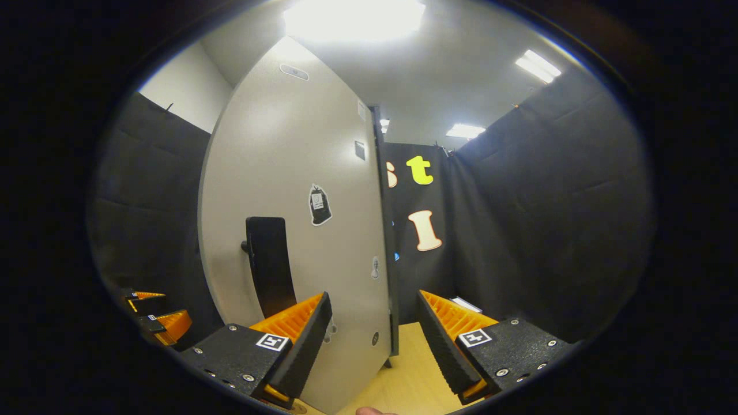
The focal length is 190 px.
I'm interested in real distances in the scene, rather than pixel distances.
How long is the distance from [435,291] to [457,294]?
0.681 ft

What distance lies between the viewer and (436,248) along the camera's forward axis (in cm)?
103.2

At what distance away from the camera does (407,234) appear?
3.488 feet

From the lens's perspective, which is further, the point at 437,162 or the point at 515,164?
the point at 437,162

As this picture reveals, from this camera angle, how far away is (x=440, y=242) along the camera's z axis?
1054 mm

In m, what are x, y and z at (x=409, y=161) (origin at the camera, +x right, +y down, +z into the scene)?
(0.337, -0.489, 1.487)

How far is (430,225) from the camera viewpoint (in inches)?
44.15

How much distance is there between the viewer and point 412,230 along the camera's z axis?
1081 millimetres

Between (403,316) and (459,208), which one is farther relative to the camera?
(459,208)

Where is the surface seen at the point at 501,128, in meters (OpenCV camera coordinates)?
(0.851, -0.612, 0.843)

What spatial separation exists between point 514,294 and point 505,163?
870mm

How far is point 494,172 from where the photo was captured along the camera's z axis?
0.962 metres

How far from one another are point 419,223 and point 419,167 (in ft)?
2.008

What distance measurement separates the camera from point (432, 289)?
0.898 meters

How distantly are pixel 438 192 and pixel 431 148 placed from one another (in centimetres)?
60.6

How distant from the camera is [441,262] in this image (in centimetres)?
98.4

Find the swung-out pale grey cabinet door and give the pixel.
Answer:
(300,190)
